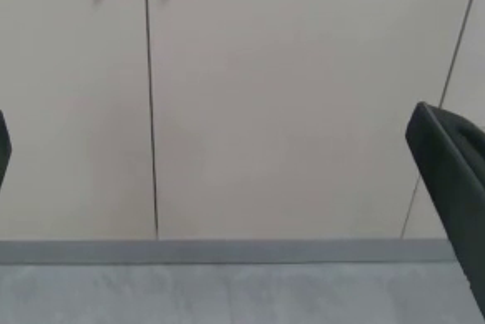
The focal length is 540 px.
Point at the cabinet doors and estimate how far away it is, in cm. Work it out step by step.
Pixel: (306, 44)
Edge pixels: (151, 40), (455, 40)
Size in the image = 455 − 151 = 304 px
Actual size ≈ 39.6 cm
Distance = focal length × actual size / size in the image = 540 × 39.6 / 304 = 70.3 cm
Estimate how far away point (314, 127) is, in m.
0.771
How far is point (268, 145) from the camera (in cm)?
79.0
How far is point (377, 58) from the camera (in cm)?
71.1
